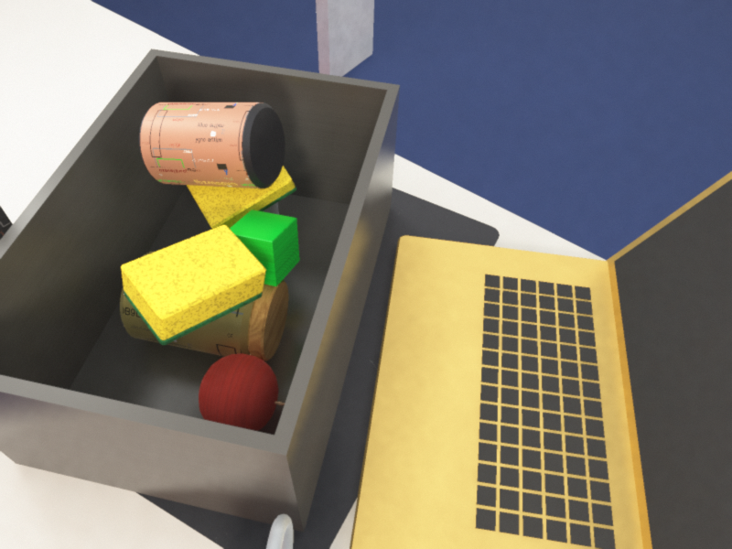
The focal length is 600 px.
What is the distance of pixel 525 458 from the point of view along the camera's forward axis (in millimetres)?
518

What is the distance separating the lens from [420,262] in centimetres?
65.1

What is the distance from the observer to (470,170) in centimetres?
191.8

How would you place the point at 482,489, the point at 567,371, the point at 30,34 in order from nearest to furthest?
the point at 482,489, the point at 567,371, the point at 30,34

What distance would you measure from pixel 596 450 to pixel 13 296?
1.637ft

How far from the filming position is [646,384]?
0.538 meters

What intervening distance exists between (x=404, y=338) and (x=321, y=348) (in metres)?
0.194

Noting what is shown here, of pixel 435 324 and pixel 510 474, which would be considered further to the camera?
pixel 435 324

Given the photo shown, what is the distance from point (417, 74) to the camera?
223.4 centimetres

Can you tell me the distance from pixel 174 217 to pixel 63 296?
0.196 meters

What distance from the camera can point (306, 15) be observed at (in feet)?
8.123

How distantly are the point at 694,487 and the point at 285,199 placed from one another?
0.503 meters

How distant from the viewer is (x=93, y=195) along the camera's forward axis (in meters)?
0.543

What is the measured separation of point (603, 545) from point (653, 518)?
1.81 inches

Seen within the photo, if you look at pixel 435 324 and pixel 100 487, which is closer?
pixel 100 487

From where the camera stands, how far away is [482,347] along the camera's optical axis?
58.6cm

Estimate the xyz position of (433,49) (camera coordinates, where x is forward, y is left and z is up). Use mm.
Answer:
(2337, -263, 880)

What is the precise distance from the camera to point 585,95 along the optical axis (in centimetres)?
217.5

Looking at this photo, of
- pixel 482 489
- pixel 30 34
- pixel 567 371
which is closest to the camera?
pixel 482 489

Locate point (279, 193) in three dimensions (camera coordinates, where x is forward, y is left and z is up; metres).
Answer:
(0.569, 0.082, 0.077)

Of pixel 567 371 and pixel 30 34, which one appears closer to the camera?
pixel 567 371

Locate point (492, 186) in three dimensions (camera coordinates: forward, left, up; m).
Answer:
(1.876, -0.399, 0.278)

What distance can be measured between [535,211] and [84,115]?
1.345 meters
